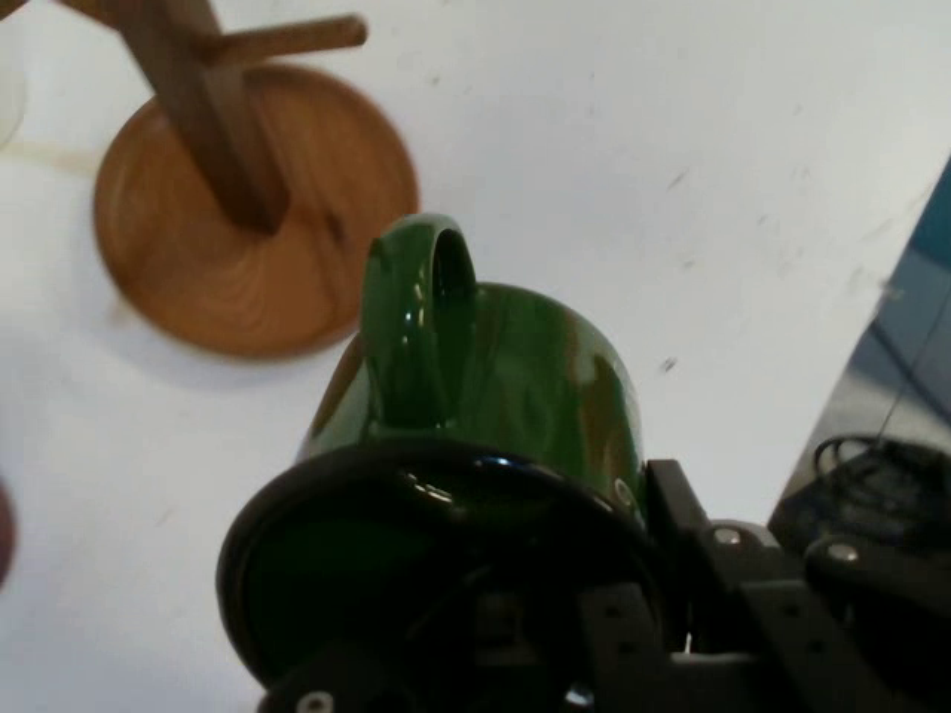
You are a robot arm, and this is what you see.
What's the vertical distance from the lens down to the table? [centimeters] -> Roughly 39.7 centimeters
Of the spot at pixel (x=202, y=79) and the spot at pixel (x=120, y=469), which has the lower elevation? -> The spot at pixel (x=120, y=469)
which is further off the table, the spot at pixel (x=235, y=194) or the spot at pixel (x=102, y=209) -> The spot at pixel (x=235, y=194)
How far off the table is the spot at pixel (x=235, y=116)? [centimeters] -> Roughly 10.7 centimeters
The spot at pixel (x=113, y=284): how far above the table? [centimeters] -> Roughly 1.6 centimeters
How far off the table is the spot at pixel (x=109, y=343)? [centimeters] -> Roughly 0.0 centimeters
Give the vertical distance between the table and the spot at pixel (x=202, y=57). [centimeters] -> Roughly 15.2 centimeters
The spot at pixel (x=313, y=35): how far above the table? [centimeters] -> Roughly 17.8 centimeters
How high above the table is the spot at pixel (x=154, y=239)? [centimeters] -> Roughly 1.6 centimeters
